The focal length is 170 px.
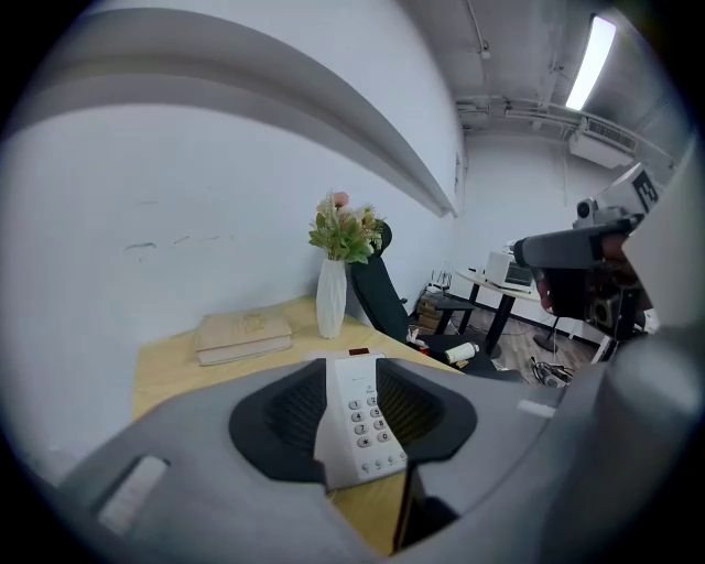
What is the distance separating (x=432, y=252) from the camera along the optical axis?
2.100m

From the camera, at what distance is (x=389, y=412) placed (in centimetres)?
9.3

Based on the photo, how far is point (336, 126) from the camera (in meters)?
0.529

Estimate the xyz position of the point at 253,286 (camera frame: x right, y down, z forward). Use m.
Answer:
(-0.318, 0.020, 0.490)

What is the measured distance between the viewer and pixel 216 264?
386 millimetres

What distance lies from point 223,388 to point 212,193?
1.591ft

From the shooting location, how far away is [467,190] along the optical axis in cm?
242.5

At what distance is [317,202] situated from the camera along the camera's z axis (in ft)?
1.934

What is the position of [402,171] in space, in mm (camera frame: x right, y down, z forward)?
(350, -765, 1012)

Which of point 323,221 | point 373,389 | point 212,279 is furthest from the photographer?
point 212,279

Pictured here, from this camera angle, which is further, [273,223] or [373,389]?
[273,223]

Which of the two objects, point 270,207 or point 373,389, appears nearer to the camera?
point 373,389

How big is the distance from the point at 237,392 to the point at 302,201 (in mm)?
597

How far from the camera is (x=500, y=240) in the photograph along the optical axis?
226.0 centimetres

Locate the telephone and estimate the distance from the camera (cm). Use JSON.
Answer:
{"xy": [358, 424], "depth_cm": 19.5}

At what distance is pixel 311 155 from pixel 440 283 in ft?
7.564

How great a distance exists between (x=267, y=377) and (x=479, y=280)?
1.691 m

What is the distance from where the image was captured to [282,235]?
52.3cm
